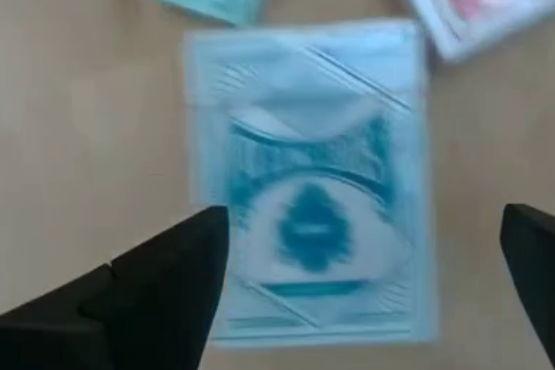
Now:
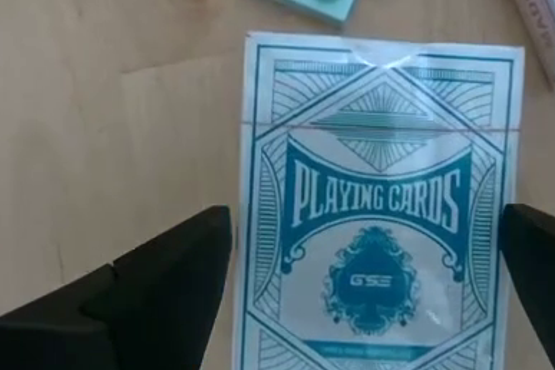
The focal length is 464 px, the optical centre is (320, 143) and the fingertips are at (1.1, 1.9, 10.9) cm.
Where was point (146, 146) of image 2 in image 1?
[98, 138]
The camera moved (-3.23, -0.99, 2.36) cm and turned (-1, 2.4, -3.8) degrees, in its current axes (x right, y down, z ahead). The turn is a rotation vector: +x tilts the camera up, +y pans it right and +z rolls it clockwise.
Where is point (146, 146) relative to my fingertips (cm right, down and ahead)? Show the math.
In image 1: (98, 138)
Lens distortion: small
With the camera's turn undone = (98, 138) rotated by (1, -2.4, 3.8) degrees = (75, 114)
Shift in x = 75 - 146 = -71 px
Pixels from centre = 75 - 320 = -245 px
Depth = (focal length * move right - pixels from centre * move ahead) / shift = (464 * (-3.23) - (-245) * 2.36) / (-71) = (-1498.72 - (-578.2)) / (-71) = -920.52 / (-71) = 13.0 cm
Right of the camera = (x - centre x) * depth / focal length = (146 - 320) * 13.0 / 464 = -4.9 cm
Down from the camera = (y - centre y) * depth / focal length = (146 - 143) * 13.0 / 464 = 0.1 cm
Offset = (right, down, depth) - fingertips = (-4.9, 0.1, 13.0) - (1.1, 1.9, 10.9) = (-6.0, -1.8, 2.1) cm
Is that point where the fingertips would close? no
